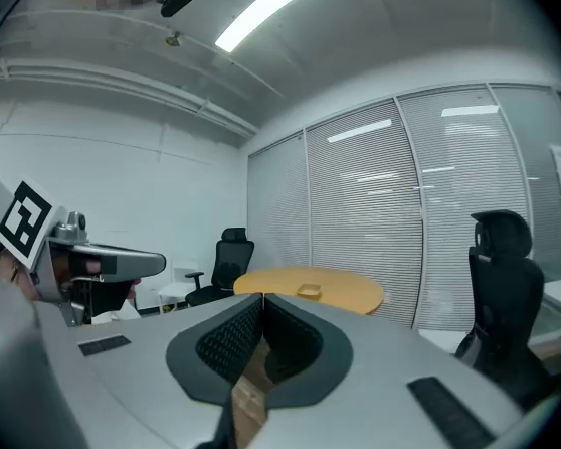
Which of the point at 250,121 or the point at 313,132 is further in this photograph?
the point at 250,121

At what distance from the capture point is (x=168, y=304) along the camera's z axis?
4.428ft

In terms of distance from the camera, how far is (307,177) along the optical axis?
153.2 cm

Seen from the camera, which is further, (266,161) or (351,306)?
(266,161)

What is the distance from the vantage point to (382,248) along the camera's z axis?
1101 mm

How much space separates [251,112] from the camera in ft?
6.69

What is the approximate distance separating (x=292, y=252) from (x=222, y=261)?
0.75 meters

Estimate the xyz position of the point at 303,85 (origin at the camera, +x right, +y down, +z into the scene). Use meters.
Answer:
(0.315, -1.726, 1.466)

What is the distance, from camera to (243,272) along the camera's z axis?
4.820ft

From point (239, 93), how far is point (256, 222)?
1.88 metres

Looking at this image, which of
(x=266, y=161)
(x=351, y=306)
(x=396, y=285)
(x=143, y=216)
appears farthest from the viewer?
(x=266, y=161)

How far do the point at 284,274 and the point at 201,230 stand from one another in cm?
115.3

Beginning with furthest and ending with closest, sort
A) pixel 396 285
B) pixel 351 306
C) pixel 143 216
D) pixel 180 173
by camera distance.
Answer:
pixel 180 173, pixel 143 216, pixel 396 285, pixel 351 306

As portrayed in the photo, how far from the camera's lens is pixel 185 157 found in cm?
154.1

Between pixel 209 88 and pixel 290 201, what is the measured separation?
1966 mm

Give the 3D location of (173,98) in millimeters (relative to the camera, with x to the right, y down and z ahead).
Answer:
(-1160, -1381, 1114)

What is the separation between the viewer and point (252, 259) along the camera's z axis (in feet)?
6.75

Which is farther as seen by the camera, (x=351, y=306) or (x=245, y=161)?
(x=245, y=161)

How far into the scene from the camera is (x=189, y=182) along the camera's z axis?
5.218 feet

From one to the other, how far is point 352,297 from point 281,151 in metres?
1.68

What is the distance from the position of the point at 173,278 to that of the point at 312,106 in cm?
249.0

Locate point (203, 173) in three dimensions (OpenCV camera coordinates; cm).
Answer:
(-97.1, -63.9, 171.5)

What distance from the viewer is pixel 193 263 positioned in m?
1.52
